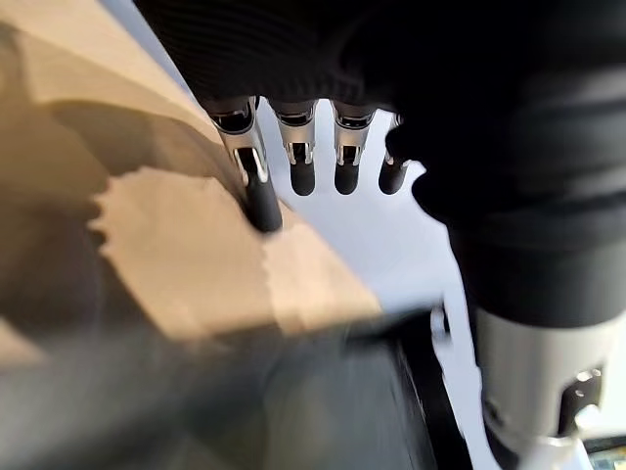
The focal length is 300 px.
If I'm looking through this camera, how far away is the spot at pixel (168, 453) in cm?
Around 8.1 cm
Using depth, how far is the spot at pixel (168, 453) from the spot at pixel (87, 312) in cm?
Around 4.3 cm
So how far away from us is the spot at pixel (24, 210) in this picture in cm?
Around 7.8 cm
